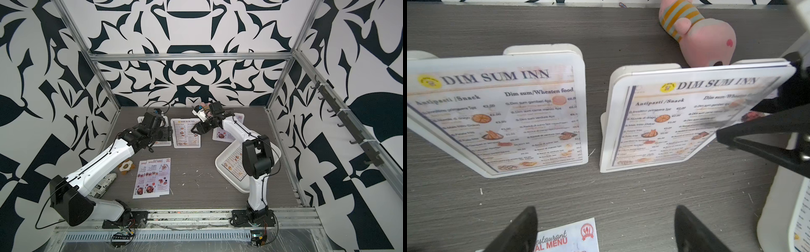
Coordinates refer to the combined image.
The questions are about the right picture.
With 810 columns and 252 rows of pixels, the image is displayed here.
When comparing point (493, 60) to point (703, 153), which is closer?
point (493, 60)

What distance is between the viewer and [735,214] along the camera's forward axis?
0.33 m

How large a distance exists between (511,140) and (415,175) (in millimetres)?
209

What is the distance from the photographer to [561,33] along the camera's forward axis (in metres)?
0.38

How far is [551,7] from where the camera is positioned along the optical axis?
1.298ft

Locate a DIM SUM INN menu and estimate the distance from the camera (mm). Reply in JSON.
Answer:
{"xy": [672, 125], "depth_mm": 205}

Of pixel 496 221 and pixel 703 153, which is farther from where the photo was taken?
pixel 703 153

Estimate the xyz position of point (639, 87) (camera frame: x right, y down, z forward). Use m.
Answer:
(0.026, -0.030, 0.143)

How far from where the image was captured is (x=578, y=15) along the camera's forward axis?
1.310ft

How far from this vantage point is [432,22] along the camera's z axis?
34.3 cm

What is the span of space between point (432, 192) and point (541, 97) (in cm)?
27.0

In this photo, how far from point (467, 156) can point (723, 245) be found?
0.877 ft

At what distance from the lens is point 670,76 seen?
138 mm

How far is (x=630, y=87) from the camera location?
0.14 m

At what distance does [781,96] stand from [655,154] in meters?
0.16

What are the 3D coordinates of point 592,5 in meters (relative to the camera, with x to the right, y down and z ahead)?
(-0.042, -0.292, 0.433)

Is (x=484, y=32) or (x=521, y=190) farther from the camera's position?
(x=484, y=32)

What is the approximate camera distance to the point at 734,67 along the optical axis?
14.4 centimetres
